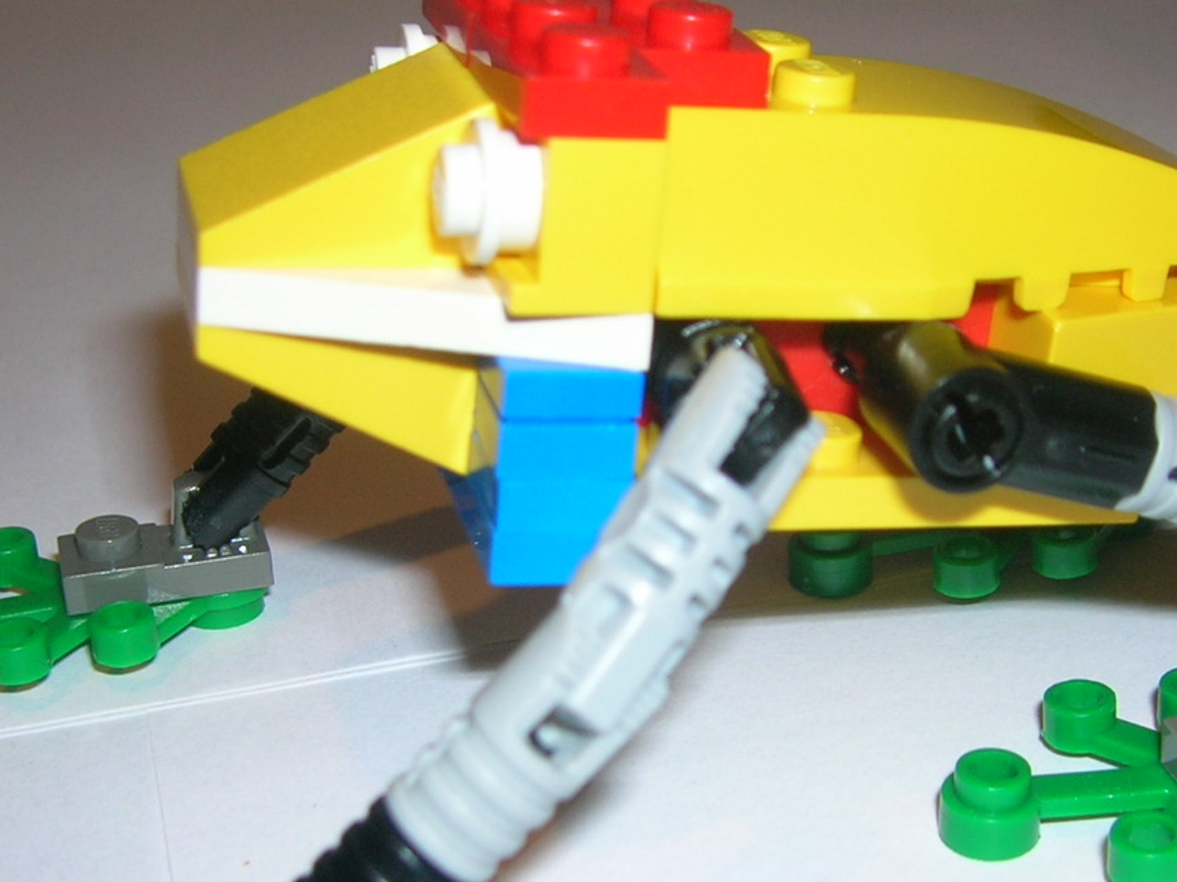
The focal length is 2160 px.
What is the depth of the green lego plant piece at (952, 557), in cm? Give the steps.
Opposite edges: (789, 540), (1145, 529)
Actual span ≈ 2.9 cm
Span in the image = √((1145 − 789)² + (540 − 529)²) = 356 px
Depth = focal length × actual span ÷ span in the image = 2160 × 2.9 ÷ 356 = 17.6 cm
